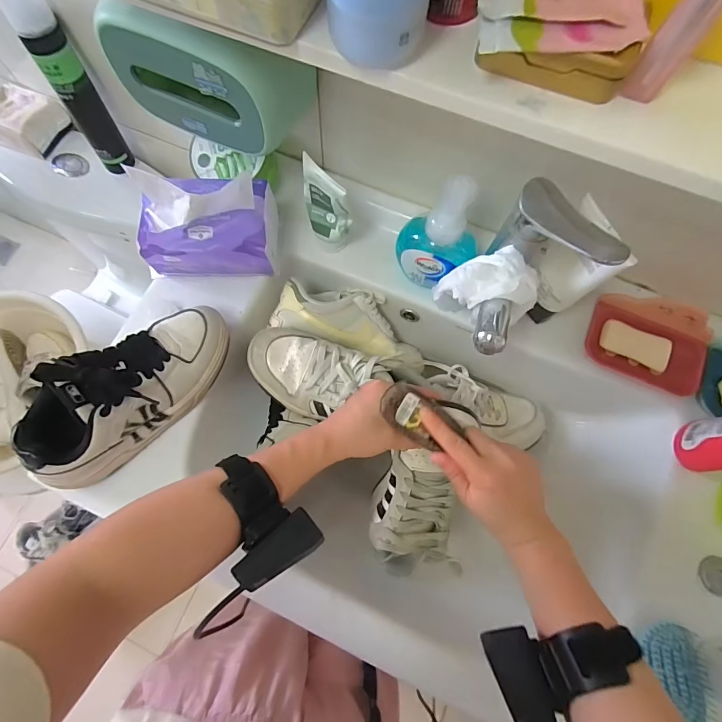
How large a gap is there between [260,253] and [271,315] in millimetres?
95

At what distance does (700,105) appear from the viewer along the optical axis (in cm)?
26.8

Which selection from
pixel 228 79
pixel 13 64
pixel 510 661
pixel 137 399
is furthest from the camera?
pixel 13 64

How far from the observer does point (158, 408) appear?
16.51 inches

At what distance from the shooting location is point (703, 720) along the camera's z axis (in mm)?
381

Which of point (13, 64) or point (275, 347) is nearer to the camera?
point (275, 347)

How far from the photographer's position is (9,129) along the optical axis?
0.635m

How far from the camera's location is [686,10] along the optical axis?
0.219 m

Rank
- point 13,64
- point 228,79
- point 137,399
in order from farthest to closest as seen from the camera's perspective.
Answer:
point 13,64, point 137,399, point 228,79

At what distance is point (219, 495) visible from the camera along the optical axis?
0.989 ft

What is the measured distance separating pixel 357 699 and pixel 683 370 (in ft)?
1.782

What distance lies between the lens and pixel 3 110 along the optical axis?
25.11 inches

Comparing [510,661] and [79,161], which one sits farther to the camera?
[79,161]

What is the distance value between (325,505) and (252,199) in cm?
41.3

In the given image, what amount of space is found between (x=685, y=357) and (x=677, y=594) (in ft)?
0.844

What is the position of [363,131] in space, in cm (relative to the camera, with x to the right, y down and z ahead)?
(0.2, -29.8, 51.7)

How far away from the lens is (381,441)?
0.367 meters

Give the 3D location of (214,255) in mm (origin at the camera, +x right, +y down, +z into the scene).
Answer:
(-173, -124, 462)

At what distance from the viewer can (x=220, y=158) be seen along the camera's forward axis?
19.69 inches

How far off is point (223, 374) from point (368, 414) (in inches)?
8.81

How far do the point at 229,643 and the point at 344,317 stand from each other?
0.429 m

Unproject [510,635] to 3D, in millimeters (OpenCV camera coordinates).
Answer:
(113, 210, 309)

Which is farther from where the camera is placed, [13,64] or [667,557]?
[13,64]
